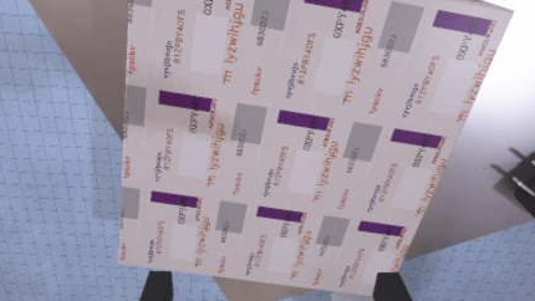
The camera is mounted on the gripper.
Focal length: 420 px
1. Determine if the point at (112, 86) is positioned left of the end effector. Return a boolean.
True
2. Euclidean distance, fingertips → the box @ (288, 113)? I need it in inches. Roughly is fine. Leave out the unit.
3
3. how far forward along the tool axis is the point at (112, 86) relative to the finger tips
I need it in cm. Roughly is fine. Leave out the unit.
11
